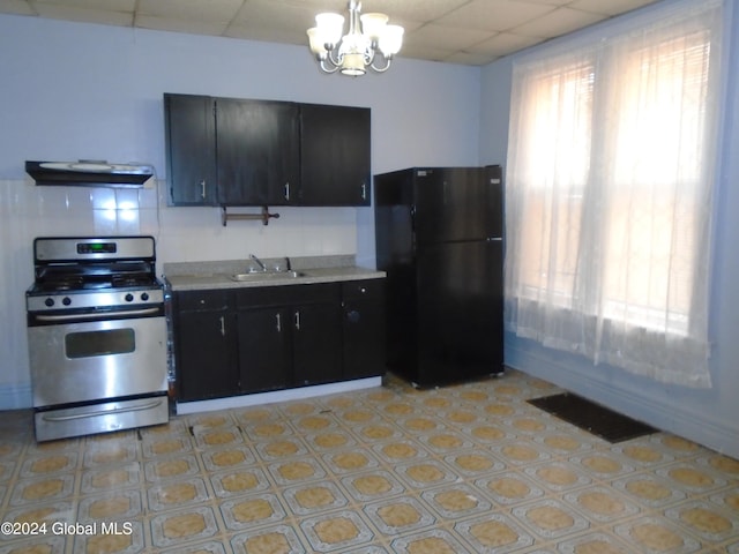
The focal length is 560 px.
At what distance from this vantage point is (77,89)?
372cm

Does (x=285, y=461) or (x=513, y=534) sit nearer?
(x=513, y=534)

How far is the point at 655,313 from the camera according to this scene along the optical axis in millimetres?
3283

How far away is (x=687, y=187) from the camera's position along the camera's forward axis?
3053 mm

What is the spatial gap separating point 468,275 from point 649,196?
1.37 metres

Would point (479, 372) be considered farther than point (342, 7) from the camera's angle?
Yes

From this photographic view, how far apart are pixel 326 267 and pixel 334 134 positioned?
104 centimetres

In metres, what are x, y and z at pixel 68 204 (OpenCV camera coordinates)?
(-2.01, -0.48, 3.74)

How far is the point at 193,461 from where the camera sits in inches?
118

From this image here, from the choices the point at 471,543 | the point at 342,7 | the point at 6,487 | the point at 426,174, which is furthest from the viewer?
the point at 426,174

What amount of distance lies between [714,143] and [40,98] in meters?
4.03

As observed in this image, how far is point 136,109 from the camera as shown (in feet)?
12.6

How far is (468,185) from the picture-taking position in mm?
4125

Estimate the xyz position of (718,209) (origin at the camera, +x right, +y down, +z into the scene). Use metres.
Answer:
(1.87, -0.36, 3.00)

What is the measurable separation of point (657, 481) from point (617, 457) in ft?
0.91

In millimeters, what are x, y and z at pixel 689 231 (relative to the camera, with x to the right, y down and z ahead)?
(1747, -249, 3053)

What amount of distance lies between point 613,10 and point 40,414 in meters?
4.17

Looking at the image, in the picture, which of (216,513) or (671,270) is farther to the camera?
(671,270)

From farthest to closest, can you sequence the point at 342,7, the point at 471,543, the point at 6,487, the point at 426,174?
the point at 426,174
the point at 342,7
the point at 6,487
the point at 471,543

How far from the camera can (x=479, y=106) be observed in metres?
4.97

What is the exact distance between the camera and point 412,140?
474 centimetres

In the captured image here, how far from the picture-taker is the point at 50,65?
3641 millimetres

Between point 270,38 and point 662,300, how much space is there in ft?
10.3
